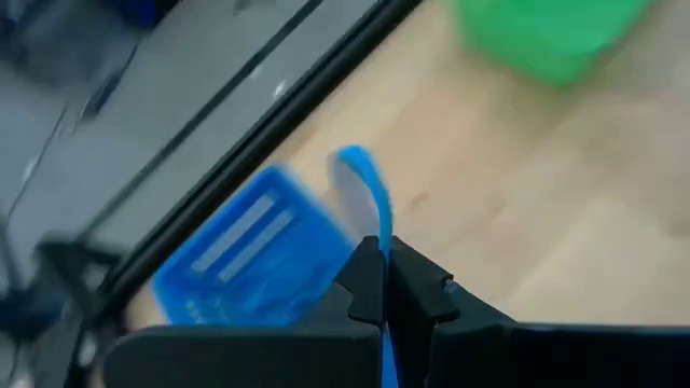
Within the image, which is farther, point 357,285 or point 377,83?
point 377,83

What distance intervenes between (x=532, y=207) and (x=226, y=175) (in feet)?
0.75

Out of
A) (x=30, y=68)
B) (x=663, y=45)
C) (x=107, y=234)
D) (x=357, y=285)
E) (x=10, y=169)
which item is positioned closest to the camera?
(x=357, y=285)

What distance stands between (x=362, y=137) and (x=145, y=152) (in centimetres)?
169.7

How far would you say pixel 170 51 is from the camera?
6.062 feet

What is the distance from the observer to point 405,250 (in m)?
0.09

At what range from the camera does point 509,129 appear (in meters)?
0.25

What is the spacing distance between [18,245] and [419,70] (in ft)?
7.39

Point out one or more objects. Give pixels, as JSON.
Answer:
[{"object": "blue rubber band", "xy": [382, 205]}]

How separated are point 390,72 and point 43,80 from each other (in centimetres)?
269.9

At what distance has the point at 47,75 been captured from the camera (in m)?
2.09

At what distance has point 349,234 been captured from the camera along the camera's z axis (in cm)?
25.7

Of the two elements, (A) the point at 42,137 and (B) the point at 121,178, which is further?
(A) the point at 42,137

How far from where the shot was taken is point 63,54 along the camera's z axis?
2102 mm

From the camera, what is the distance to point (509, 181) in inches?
9.22

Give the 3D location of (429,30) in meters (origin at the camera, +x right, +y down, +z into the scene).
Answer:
(0.070, -0.142, 0.296)

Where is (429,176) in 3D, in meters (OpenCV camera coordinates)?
(0.059, -0.015, 0.253)

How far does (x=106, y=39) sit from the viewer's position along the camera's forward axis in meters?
2.04
